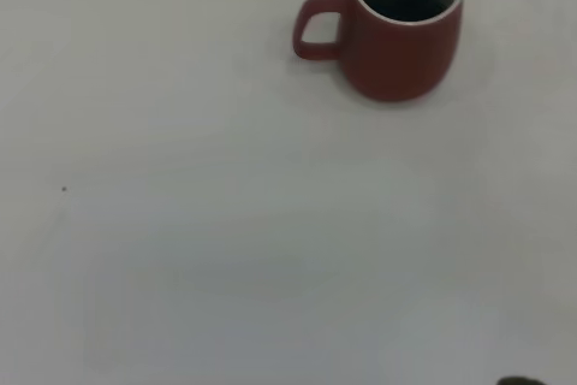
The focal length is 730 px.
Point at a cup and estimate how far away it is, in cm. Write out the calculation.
Pixel: (398, 36)
Edge pixels: (293, 33), (459, 33)
Apparent span = 459 − 293 = 166 px
Actual span ≈ 12.4 cm
Distance from the camera = focal length × actual span / apparent span = 730 × 12.4 / 166 = 54.5 cm
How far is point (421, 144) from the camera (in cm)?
55.0
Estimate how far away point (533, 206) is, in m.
0.53
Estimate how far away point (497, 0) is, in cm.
61.0
